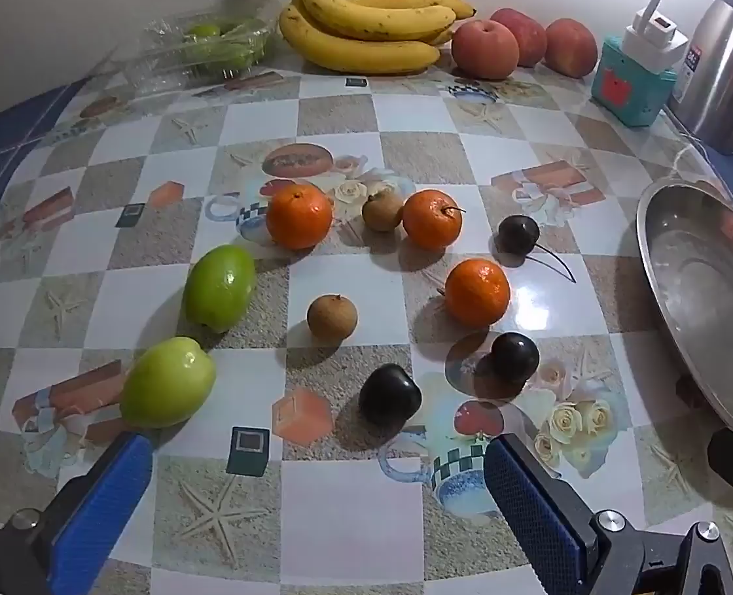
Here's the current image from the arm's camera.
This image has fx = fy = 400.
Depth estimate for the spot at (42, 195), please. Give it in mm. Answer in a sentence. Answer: I'd say 280 mm.
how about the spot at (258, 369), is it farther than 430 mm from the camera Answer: No.
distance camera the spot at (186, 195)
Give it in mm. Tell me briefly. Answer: Maybe 277 mm.
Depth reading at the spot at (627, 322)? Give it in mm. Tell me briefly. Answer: Depth: 231 mm.
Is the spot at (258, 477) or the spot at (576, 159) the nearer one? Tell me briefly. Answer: the spot at (258, 477)
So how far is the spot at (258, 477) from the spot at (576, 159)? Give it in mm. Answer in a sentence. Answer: My estimate is 350 mm.
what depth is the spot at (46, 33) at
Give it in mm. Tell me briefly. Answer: Around 351 mm.
